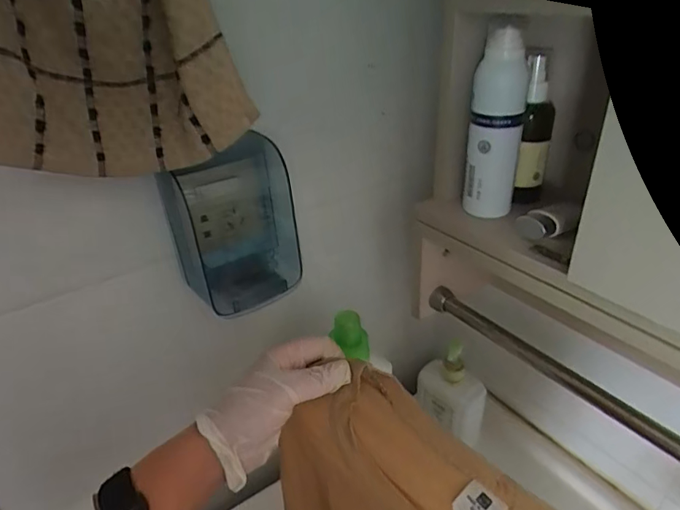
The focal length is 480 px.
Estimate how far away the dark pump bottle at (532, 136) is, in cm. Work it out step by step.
Opposite edges: (545, 49), (529, 204)
Actual span ~ 15.0 cm
Span in pixels = sqrt((545 - 529)**2 + (204 - 49)**2) = 156 px
Depth = focal length * actual span / span in pixels = 480 * 15.0 / 156 = 46.2 cm
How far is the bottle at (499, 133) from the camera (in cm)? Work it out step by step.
Opposite edges: (506, 24), (487, 218)
Actual span ~ 18.0 cm
Span in pixels = sqrt((506 - 487)**2 + (218 - 24)**2) = 195 px
Depth = focal length * actual span / span in pixels = 480 * 18.0 / 195 = 44.3 cm
